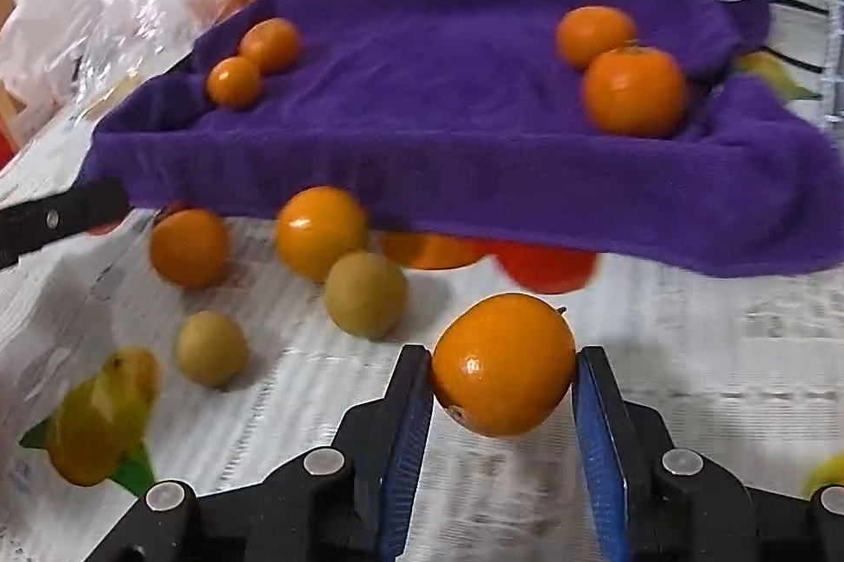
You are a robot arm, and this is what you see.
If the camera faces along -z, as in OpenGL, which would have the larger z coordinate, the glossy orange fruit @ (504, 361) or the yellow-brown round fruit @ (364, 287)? the glossy orange fruit
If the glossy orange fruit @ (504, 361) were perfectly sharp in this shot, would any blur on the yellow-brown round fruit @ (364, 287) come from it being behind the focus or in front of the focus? behind the focus
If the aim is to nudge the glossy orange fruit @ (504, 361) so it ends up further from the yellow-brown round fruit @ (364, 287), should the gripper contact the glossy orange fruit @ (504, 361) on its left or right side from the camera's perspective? left
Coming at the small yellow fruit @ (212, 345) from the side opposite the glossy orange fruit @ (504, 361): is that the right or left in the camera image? left
